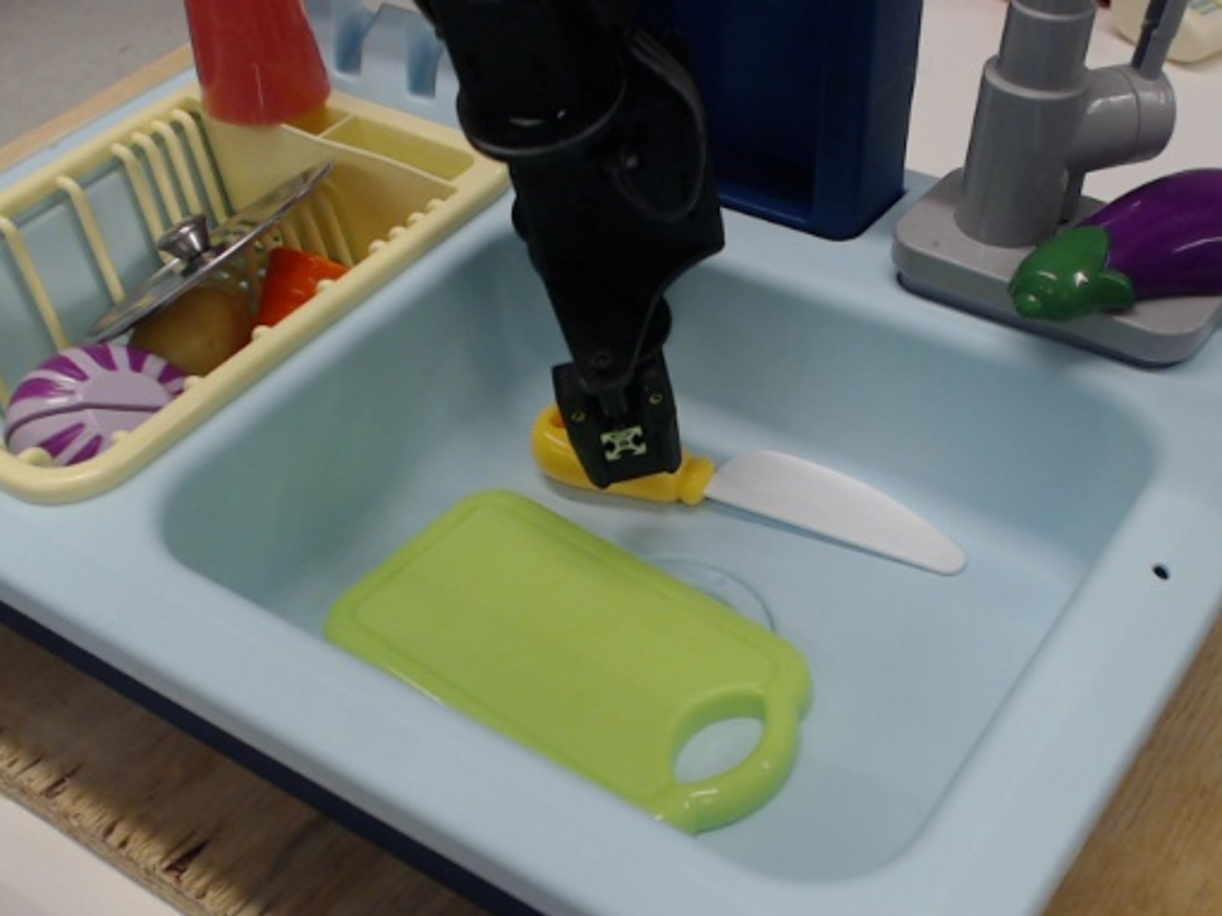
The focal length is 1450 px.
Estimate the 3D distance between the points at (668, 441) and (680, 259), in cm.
4.9
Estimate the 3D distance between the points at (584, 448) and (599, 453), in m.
0.014
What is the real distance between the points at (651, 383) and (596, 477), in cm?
4.6
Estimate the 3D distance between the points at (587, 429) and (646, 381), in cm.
2.2
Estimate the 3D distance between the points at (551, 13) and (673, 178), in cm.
5.5
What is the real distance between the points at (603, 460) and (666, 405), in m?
0.036
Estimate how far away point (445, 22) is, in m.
0.307
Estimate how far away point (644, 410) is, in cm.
37.0
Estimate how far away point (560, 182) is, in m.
0.338
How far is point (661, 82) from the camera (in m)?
0.330
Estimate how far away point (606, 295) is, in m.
0.358
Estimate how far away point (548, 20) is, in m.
0.299
